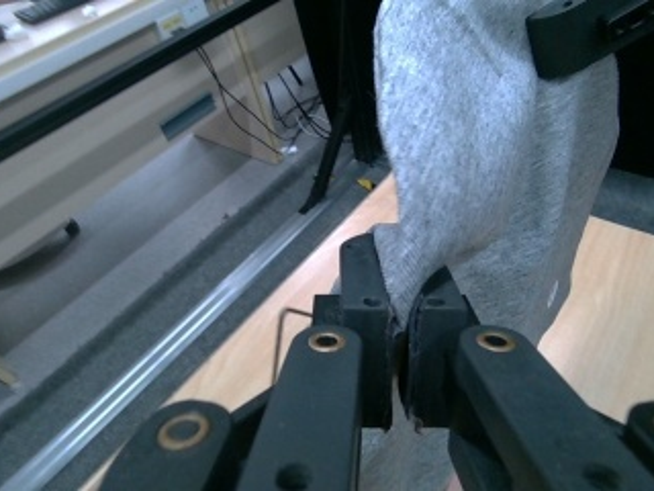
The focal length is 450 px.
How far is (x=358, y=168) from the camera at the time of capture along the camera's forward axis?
5.564 ft

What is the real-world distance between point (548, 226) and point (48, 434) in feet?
4.611

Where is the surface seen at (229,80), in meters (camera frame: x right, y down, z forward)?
(-0.330, -0.561, 1.521)

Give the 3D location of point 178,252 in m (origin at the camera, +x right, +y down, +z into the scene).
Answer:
(-0.515, 0.025, 1.559)

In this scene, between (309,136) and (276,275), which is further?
(309,136)

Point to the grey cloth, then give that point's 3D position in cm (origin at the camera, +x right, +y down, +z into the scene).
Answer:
[487, 172], at (3.6, -1.6, 9.9)

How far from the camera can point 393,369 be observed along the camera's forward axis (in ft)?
0.291

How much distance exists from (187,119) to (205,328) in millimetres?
674

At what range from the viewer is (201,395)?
0.502 m

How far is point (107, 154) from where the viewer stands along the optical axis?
4.261 ft

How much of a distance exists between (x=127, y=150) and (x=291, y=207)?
1.838 ft

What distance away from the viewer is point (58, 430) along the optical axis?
118.2 cm

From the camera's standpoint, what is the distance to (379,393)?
83 millimetres

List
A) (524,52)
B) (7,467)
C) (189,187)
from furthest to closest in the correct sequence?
(189,187)
(7,467)
(524,52)

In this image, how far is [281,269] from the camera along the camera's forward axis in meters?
1.420

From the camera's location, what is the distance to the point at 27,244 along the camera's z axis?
1227 mm

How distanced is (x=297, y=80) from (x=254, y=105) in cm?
70.0

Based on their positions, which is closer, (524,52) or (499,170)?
(499,170)
